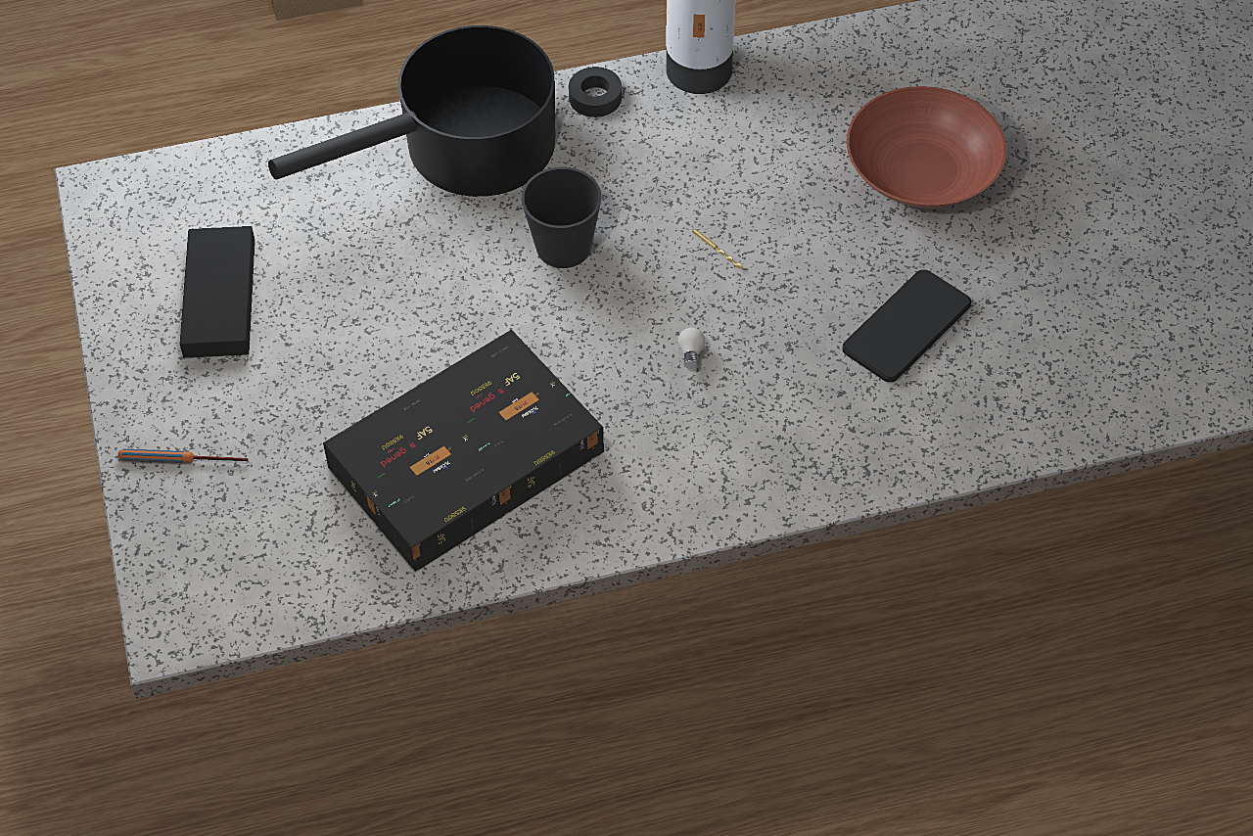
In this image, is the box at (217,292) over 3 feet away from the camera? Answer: yes
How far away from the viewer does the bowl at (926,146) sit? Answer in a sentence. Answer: The camera is 8.0 feet from the bowl at (926,146).
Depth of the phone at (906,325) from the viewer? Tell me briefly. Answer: Roughly 7.5 feet from the viewpoint.
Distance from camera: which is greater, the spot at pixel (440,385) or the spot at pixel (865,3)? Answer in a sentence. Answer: That would be the spot at pixel (865,3).
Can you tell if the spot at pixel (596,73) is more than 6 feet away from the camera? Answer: yes
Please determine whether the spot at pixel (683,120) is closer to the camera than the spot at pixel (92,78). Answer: yes
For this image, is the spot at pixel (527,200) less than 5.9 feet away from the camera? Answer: no
